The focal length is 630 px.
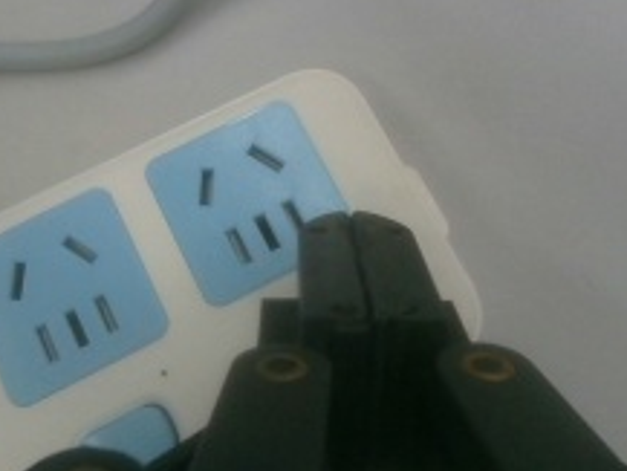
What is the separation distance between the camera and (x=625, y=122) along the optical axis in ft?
0.550

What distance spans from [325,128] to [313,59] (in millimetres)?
43

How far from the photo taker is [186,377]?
0.122m

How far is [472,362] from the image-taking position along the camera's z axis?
0.074m

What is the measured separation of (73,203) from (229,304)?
39 millimetres

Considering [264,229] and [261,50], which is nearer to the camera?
[264,229]

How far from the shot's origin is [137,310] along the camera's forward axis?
0.407 feet

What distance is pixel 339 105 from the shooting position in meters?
0.136

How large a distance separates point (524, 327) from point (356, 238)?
7.7 cm

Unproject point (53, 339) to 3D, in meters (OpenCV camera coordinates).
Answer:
(-0.051, 0.020, 0.122)

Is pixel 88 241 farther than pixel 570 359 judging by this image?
No

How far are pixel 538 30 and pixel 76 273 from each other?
0.444ft

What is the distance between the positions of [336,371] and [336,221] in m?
0.051

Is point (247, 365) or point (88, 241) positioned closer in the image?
point (247, 365)

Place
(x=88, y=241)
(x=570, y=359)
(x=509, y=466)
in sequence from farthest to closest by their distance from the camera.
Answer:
(x=570, y=359)
(x=88, y=241)
(x=509, y=466)

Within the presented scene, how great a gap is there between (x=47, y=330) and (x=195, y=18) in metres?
0.094

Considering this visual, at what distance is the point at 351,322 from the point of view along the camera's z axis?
0.264ft

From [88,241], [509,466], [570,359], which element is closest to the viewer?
[509,466]

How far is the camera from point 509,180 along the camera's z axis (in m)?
0.163

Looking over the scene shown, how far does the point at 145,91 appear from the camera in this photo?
166mm

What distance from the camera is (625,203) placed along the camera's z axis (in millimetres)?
163

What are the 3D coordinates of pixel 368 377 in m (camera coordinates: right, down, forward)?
(0.007, 0.018, 0.081)

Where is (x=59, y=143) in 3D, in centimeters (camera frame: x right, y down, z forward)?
(-6.7, -2.4, 16.2)
